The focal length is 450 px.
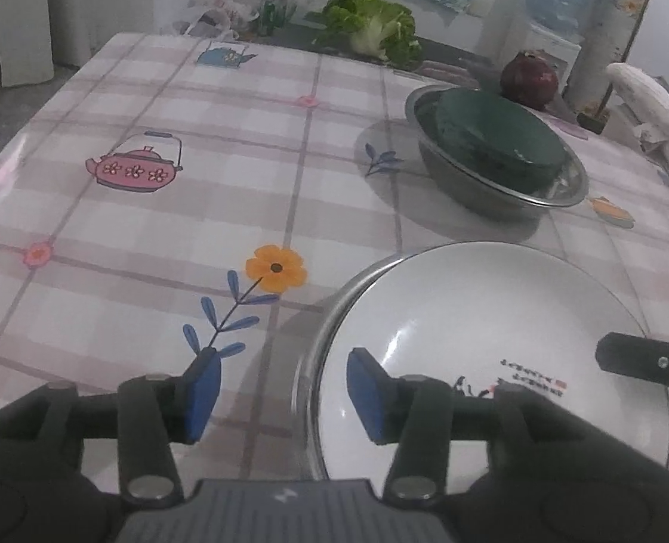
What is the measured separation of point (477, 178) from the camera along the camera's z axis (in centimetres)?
29.0

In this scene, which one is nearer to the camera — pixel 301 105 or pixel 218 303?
pixel 218 303

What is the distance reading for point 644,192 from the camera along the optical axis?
0.454m

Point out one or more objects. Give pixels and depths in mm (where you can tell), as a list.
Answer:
- shallow steel dish [310, 384]: 164 mm
- white ceramic plate [487, 359]
- steel basin [487, 196]: 309 mm

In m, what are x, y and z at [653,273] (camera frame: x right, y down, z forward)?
(0.307, 0.006, 0.345)

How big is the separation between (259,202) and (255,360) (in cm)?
12.1

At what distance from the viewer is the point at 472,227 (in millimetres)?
324

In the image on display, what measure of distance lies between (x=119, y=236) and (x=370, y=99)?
0.289 metres

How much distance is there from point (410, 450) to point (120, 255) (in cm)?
22.2

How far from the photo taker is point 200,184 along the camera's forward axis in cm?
29.6

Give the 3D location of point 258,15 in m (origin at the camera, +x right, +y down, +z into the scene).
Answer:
(-0.293, -1.070, 1.622)

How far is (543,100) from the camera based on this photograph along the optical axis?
0.612 meters

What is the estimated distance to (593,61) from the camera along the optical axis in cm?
162.6

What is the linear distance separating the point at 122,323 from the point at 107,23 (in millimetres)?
1629

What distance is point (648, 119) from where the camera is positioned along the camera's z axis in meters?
0.612

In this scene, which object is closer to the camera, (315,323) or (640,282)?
(315,323)

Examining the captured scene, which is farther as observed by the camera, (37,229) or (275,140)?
(275,140)

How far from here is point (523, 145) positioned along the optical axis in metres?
0.315
